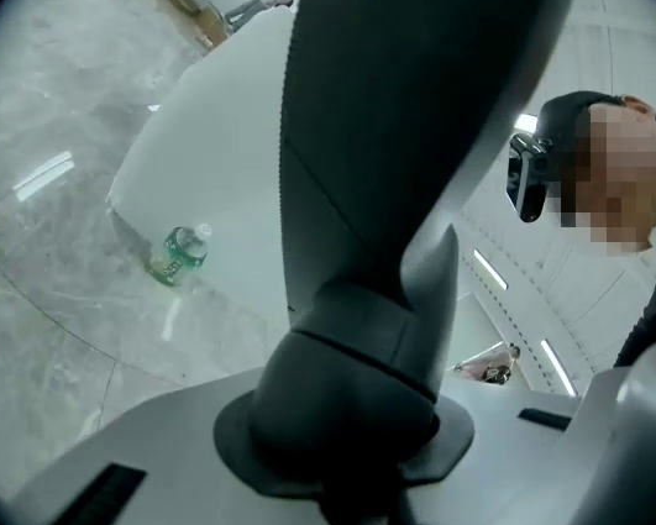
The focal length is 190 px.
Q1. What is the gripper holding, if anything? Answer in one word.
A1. Nothing

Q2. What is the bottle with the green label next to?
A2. It is next to the big pale, smooth-surfaced object on the left side of the view.

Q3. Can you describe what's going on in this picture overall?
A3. A large black and grey piece of robot hardware fills the middle of the view, with smooth pale surfaces around it. On the left is a shiny grey floor and a clear bottle with a green label, and on the right is a person with a blurred face and a dark device in front of it. Bright strip lights show on the white ceiling behind them.

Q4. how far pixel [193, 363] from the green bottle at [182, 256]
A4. 27.1 cm

